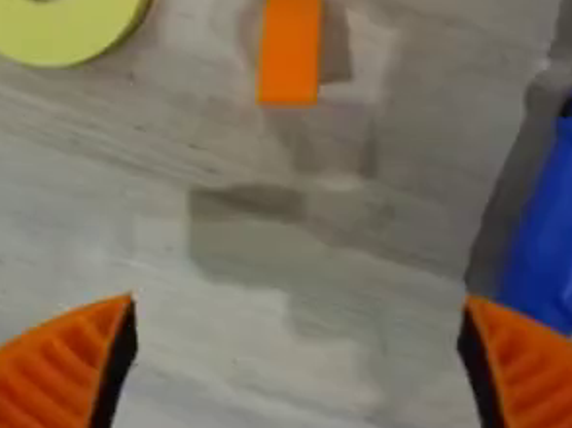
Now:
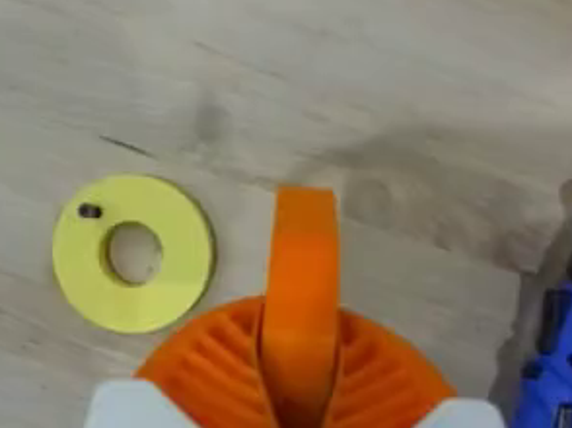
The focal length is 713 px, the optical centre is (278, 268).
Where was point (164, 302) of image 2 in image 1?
[89, 26]
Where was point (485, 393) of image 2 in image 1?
[509, 145]
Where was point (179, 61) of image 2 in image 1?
out of view
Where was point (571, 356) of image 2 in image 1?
out of view
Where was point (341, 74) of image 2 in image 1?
out of view
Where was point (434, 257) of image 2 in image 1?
out of view
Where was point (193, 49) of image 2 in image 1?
out of view
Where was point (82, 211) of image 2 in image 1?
out of view
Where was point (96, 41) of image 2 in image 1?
out of view
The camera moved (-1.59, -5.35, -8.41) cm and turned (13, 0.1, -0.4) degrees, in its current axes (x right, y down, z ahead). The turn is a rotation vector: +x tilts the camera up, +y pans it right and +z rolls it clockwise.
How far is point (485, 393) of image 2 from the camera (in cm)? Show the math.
In image 1: (509, 145)
Lens distortion: small
With the camera's turn undone = (509, 145) rotated by (-13, -0.1, 0.4) degrees = (505, 310)
Disparity in y = 310 - 393 = -83 px
Pixels from centre = 310 - 268 = 42 px
Depth = (focal length * move down - pixels from centre * move ahead) / disparity = (713 * (-5.35) - 42 * (-8.41)) / (-83) = (-3814.55 - (-353.22)) / (-83) = -3461.33 / (-83) = 41.7 cm
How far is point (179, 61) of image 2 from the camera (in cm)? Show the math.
In image 1: out of view, so can't triangulate
Depth by eye ≈ 40.3 cm
